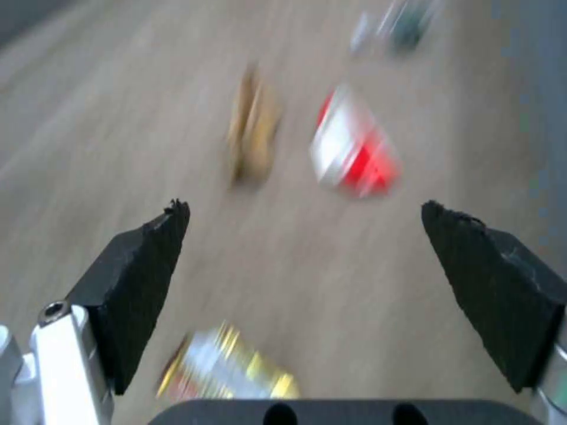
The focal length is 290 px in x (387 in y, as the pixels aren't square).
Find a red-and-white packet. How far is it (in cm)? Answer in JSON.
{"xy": [351, 147], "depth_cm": 43.7}
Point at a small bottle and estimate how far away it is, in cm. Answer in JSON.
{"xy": [401, 26], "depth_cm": 59.9}
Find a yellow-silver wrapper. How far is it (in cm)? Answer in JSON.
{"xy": [230, 372], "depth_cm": 31.9}
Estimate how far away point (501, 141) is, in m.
0.47
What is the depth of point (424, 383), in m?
0.30
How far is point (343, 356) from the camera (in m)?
0.33
